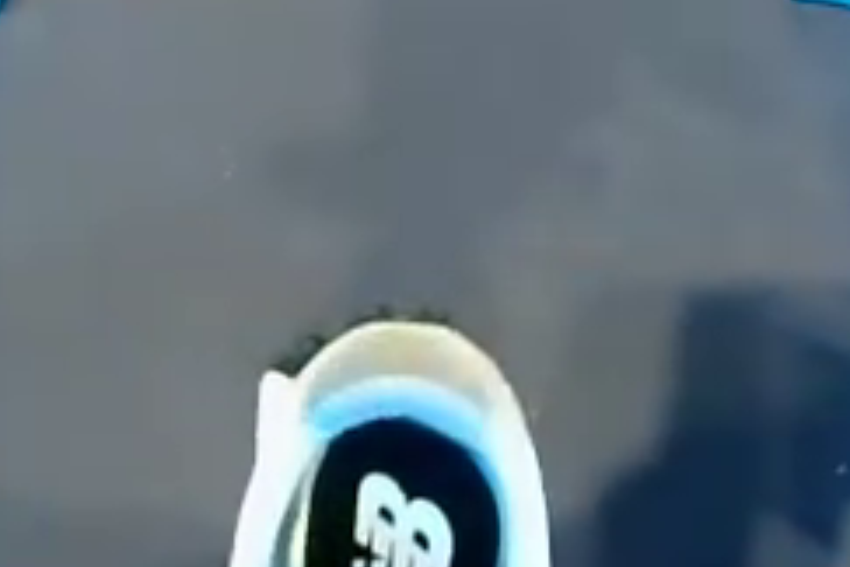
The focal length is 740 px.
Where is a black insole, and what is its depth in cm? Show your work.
Pixel: (407, 533)
Endpoints: (310, 506), (497, 562)
Span in the image = √((497 - 310)² + (562 - 506)²) = 195 px
True span ≈ 5.5 cm
Distance = focal length × true span / span in the image = 740 × 5.5 / 195 = 20.9 cm
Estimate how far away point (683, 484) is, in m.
0.275
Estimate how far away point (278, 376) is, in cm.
27.4
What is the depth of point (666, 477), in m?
0.276
